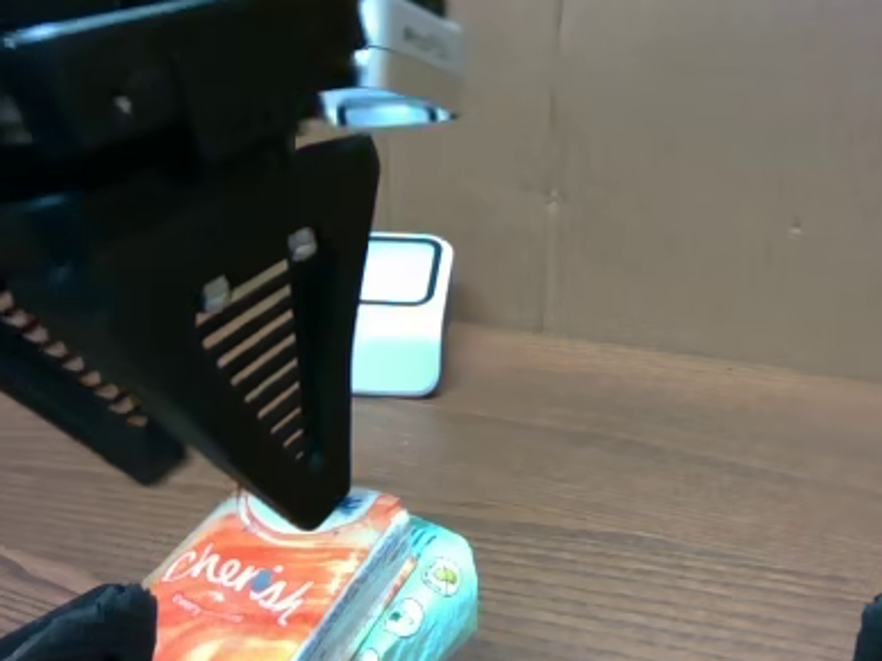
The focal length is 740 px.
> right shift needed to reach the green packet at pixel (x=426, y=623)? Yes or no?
no
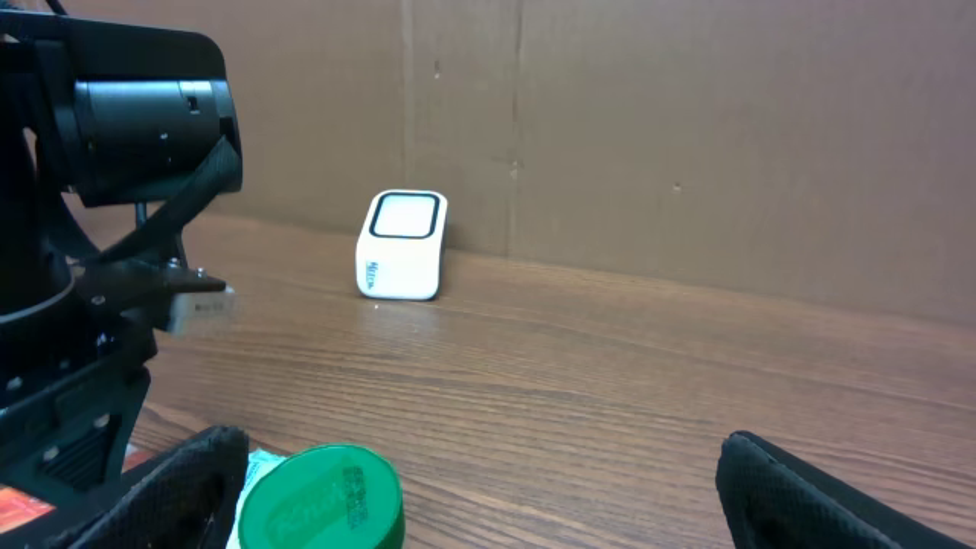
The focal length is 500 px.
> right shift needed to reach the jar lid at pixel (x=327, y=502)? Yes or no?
no
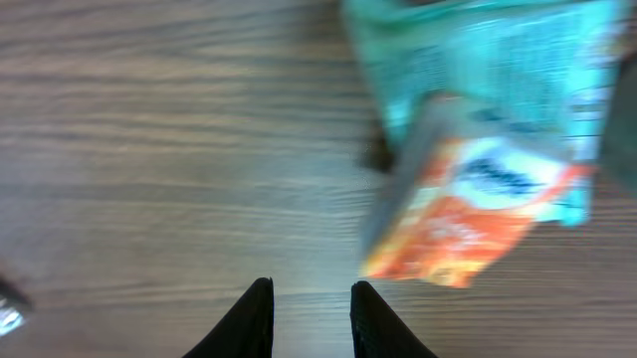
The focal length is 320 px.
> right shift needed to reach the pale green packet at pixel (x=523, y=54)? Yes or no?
yes
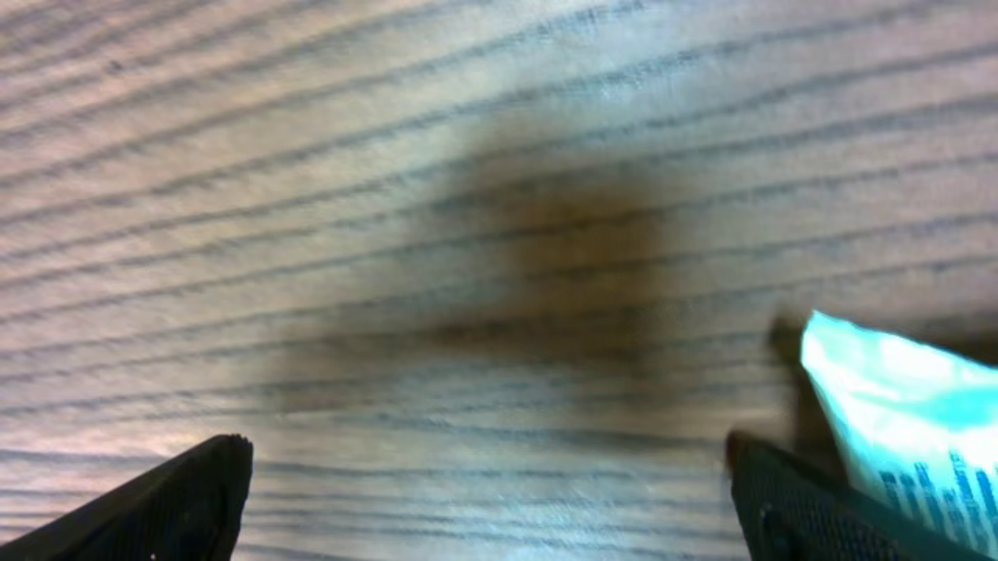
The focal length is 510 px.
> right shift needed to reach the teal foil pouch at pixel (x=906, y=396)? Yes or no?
yes
